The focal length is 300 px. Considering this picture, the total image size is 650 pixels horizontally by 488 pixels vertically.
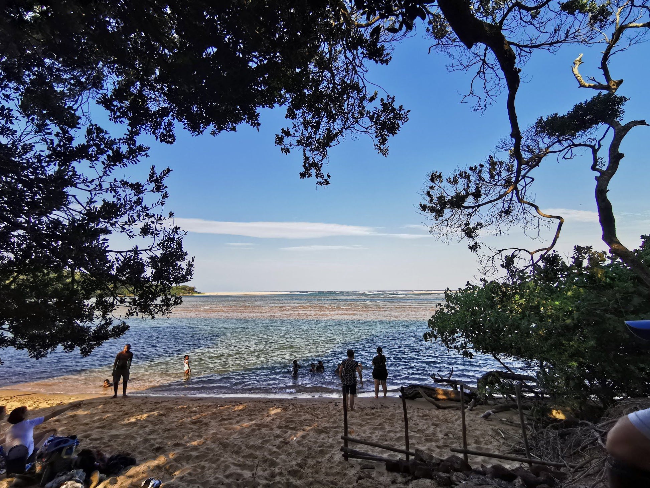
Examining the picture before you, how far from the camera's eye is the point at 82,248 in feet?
13.4

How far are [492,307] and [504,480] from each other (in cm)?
496

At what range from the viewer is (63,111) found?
14.5ft

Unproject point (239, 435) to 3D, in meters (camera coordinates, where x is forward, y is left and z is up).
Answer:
(7.76, 2.21, -4.97)

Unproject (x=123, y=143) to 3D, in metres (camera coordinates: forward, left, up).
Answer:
(5.00, 3.39, 1.69)

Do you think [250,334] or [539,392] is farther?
[250,334]

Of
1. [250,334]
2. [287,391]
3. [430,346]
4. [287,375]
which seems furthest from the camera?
[250,334]

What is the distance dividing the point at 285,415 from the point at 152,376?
10.6 metres

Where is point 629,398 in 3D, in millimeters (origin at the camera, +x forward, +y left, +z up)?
(5480, -5596, -2836)

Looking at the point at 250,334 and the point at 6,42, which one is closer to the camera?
the point at 6,42

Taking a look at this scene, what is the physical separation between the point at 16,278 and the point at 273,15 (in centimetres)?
565

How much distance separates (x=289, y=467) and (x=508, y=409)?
24.1ft

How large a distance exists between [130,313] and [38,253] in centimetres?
159

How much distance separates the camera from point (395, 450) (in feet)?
18.8

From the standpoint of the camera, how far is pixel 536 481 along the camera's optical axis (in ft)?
14.0

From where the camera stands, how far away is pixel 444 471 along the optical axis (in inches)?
199

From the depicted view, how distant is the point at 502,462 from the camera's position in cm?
631

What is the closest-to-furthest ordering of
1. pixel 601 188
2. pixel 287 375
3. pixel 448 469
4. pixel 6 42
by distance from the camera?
1. pixel 6 42
2. pixel 448 469
3. pixel 601 188
4. pixel 287 375

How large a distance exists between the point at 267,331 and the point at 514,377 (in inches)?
1097

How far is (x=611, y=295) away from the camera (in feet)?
19.1

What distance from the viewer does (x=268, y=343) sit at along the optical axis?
2533 cm

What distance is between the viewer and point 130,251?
4.88 metres

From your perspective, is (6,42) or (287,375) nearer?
(6,42)
